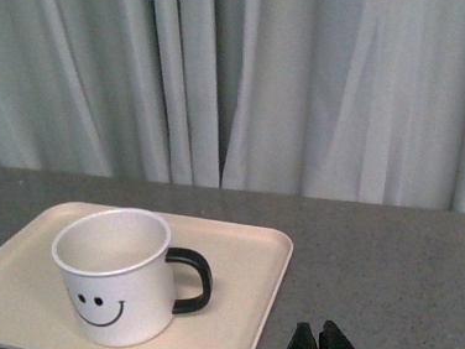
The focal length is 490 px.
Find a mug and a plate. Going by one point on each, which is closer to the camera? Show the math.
Mug: at (118, 276), depth ≈ 37.4 cm
Plate: at (241, 296), depth ≈ 48.4 cm
Comparison: 37.4 < 48.4
Closer to the camera: mug
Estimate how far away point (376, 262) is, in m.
0.532
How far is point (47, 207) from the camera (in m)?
0.640
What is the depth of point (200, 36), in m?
0.548
